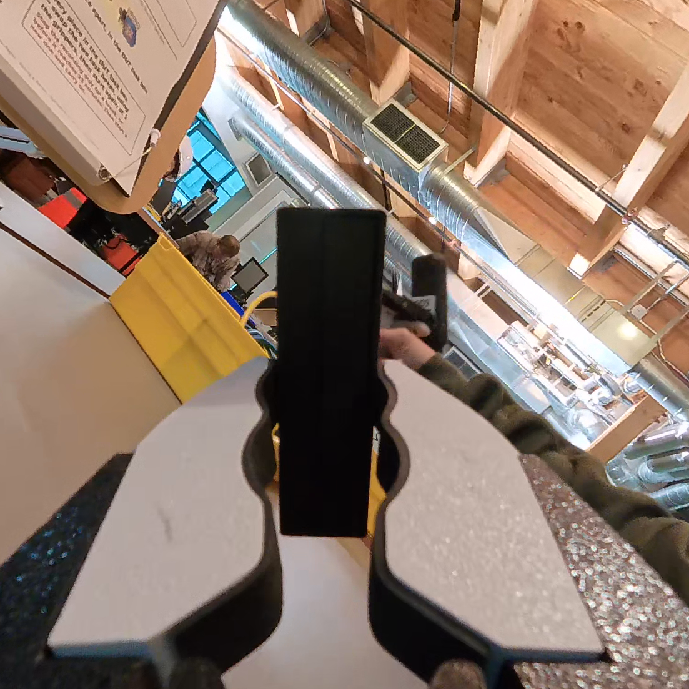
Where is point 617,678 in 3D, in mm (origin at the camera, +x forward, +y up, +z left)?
(55, -39, -32)

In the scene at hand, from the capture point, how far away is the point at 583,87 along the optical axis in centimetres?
363.0

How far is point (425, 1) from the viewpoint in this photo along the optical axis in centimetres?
432.2

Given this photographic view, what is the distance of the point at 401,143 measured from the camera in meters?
4.369

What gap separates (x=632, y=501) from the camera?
1.532 ft

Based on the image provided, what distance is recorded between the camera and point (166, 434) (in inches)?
3.75

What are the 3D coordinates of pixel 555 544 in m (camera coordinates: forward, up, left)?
(0.073, -0.031, -0.031)

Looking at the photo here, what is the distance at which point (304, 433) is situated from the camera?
0.397ft

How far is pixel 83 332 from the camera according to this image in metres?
0.431

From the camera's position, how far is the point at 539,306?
416.1 centimetres

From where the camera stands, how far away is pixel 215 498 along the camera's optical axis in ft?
0.263
